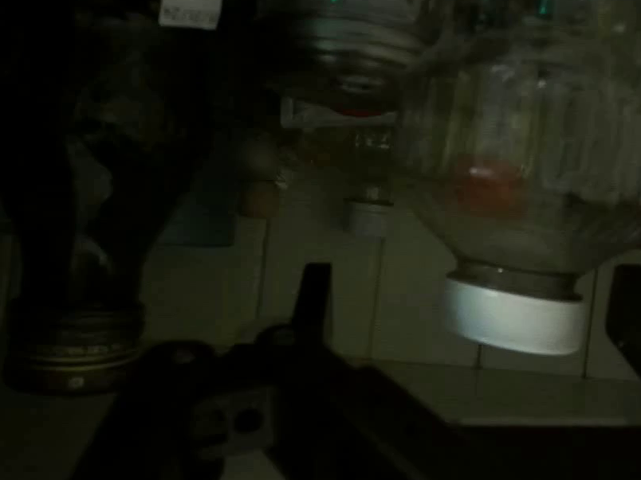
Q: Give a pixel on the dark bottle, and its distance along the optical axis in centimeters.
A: x=101, y=175, 16 cm
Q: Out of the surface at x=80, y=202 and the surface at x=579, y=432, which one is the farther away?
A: The surface at x=80, y=202
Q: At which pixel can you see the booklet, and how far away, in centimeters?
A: Can't see any booklet
